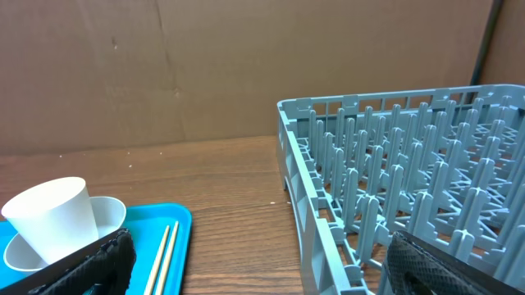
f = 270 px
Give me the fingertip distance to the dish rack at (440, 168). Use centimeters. roughly 27.1 cm
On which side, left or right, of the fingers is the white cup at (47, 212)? left
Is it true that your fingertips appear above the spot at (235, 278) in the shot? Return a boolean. true
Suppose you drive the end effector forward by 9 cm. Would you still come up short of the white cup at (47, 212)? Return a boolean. true
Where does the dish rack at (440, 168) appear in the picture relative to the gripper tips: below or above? above
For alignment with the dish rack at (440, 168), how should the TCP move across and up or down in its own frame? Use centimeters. right 19.3 cm, down 6.8 cm
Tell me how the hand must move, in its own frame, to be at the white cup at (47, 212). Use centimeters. left 22.2 cm, down 10.6 cm, forward 14.8 cm
